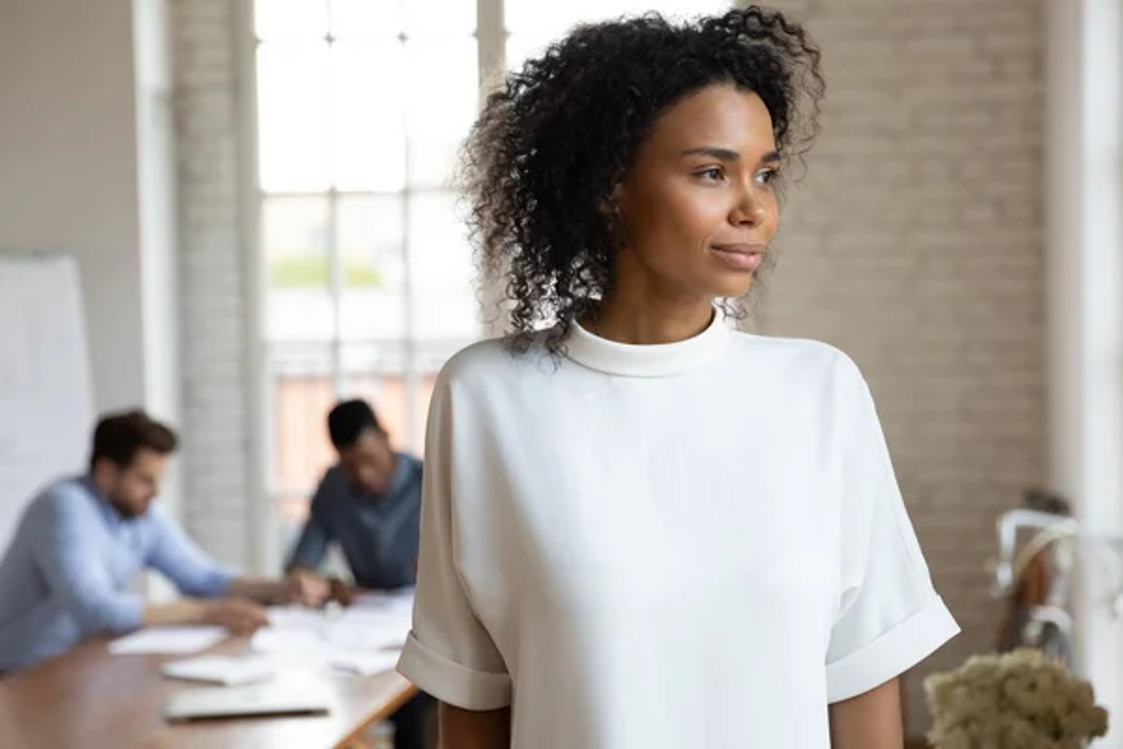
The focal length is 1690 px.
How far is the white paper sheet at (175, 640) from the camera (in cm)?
421.1
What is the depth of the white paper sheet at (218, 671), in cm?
376.2
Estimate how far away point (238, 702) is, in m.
3.35
